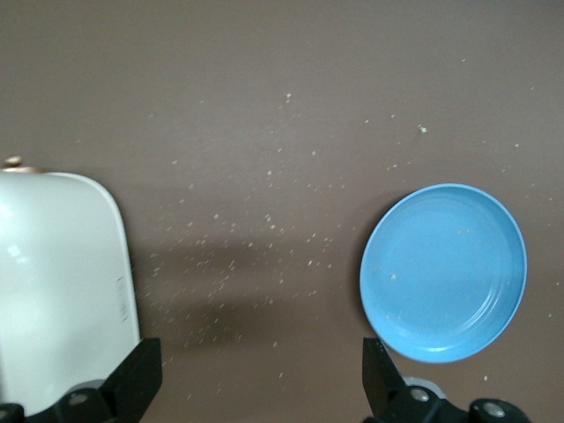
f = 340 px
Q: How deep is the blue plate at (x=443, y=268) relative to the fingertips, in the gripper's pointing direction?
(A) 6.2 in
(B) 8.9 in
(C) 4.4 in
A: B
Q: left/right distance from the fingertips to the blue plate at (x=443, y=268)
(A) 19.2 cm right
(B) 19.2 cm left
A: A
